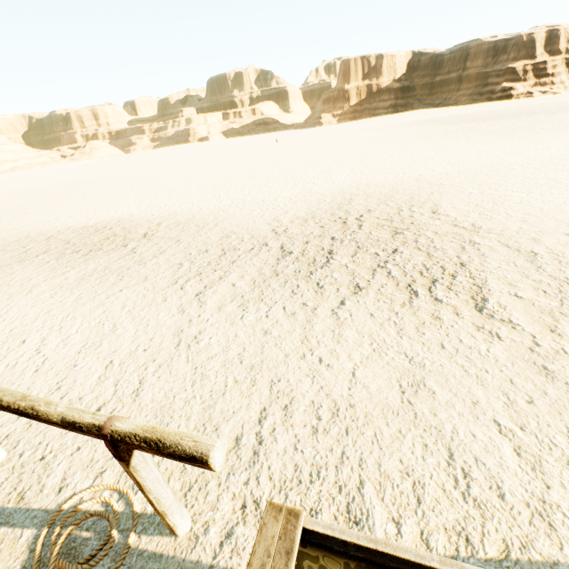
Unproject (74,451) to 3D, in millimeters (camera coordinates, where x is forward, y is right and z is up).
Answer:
(2314, -1711, -1356)

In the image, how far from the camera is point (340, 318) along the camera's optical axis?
338 centimetres

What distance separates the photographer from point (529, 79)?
205 feet

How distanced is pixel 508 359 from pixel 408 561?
2.10 m

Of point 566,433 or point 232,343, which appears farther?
point 232,343

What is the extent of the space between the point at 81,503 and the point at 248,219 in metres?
6.60

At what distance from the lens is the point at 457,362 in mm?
2600

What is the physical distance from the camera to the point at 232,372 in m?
2.85

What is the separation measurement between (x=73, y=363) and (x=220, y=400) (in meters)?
2.02

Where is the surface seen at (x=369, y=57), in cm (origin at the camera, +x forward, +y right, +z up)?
(7375, 2201, 5888)

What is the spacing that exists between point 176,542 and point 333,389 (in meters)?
1.48

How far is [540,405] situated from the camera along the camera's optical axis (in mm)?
2145

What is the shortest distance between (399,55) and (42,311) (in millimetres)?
97724

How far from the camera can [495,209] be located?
5910 millimetres

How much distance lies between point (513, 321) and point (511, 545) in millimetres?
2131

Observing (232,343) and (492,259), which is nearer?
(232,343)

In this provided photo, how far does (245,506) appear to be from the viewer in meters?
1.82

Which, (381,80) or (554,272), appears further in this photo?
(381,80)

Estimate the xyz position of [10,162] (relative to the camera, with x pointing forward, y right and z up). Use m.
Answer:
(74.44, -71.76, 31.98)

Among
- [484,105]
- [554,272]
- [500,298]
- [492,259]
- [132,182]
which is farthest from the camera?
[484,105]

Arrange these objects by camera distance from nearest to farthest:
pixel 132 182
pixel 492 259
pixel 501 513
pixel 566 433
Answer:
pixel 501 513, pixel 566 433, pixel 492 259, pixel 132 182

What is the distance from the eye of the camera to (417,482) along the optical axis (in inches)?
71.4

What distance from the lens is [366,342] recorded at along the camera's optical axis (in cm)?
297
